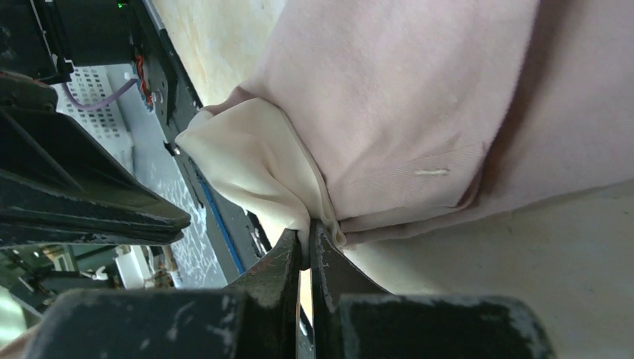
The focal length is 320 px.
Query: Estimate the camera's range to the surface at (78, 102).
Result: The camera is 52.4 cm from the surface at (78, 102).
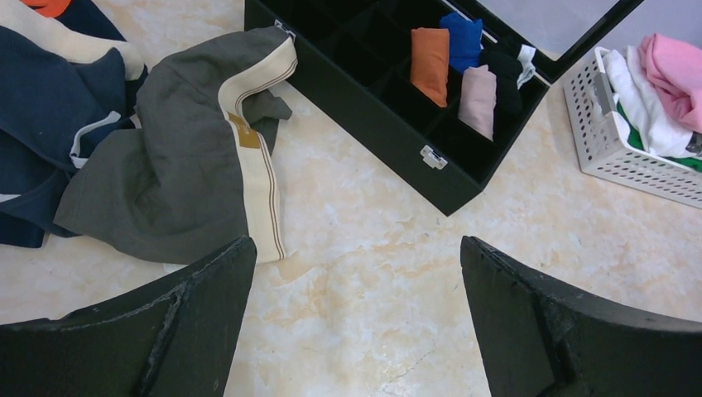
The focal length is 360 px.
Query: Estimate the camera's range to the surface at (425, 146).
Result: The camera is 39.0 cm from the surface at (425, 146).
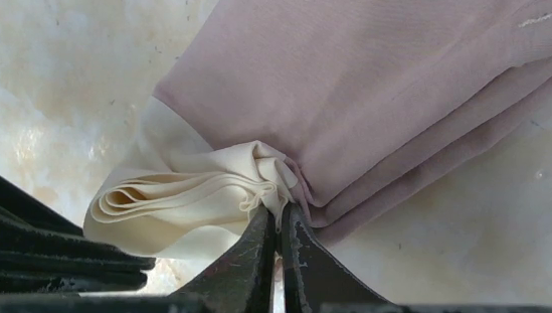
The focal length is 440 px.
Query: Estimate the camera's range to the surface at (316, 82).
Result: The camera is 13.8 cm from the surface at (316, 82).
